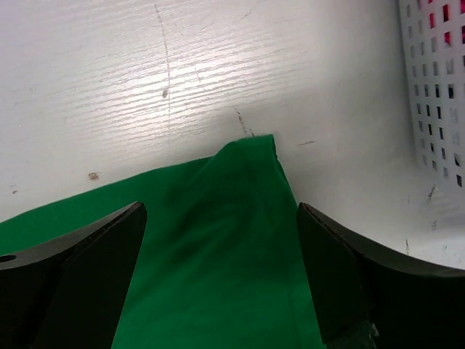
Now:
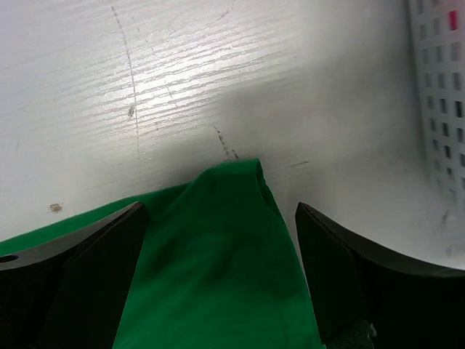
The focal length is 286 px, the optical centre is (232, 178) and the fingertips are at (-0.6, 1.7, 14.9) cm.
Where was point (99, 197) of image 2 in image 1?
[132, 167]
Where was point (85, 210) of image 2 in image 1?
[117, 179]
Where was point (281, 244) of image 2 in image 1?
[289, 215]
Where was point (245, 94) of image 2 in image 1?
[262, 81]
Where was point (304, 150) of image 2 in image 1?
[311, 132]
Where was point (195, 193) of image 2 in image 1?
[216, 165]
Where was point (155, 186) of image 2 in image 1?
[182, 159]
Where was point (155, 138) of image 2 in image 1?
[184, 117]
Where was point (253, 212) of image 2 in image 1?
[266, 184]
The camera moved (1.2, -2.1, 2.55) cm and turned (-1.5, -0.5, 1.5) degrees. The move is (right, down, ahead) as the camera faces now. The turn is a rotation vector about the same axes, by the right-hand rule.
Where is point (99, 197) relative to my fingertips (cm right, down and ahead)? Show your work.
In image 1: (132, 167)
Lens distortion: small
Without the rotation = (132, 167) rotated by (1.5, 0.5, -1.5) degrees = (134, 162)
Disparity in x = 134 - 99 = 35 px
Pixels from centre = 134 - 232 = -98 px
Depth = (focal length * move right - pixels from centre * move ahead) / disparity = (286 * 1.2 - (-98) * 2.55) / 35 = (343.2 - (-249.9)) / 35 = 593.1 / 35 = 16.9 cm
Right of the camera = (x - centre x) * depth / focal length = (99 - 232) * 16.9 / 286 = -7.9 cm
Down from the camera = (y - centre y) * depth / focal length = (197 - 178) * 16.9 / 286 = 1.1 cm
From the fingertips = (right, down, depth) - fingertips = (-7.9, 1.1, 16.9) - (-0.6, 1.7, 14.9) = (-7.3, -0.6, 2.0) cm
Is that point where the fingertips would close? no
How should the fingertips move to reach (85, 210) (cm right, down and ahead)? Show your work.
In image 1: (117, 179)
Lens distortion: small
Without the rotation = (117, 179) rotated by (1.5, 0.5, -1.5) degrees = (120, 174)
Disparity in y = 174 - 210 = -36 px
Pixels from centre = 174 - 178 = -4 px
Depth = (focal length * move down - pixels from centre * move ahead) / disparity = (286 * (-2.1) - (-4) * 2.55) / (-36) = (-600.6 - (-10.2)) / (-36) = -590.4 / (-36) = 16.4 cm
Right of the camera: about -8.6 cm
Down from the camera: about 1.8 cm
From the fingertips = (right, down, depth) - fingertips = (-8.6, 1.8, 16.4) - (-0.6, 1.7, 14.9) = (-8.0, 0.1, 1.5) cm
Is that point where the fingertips would close? no
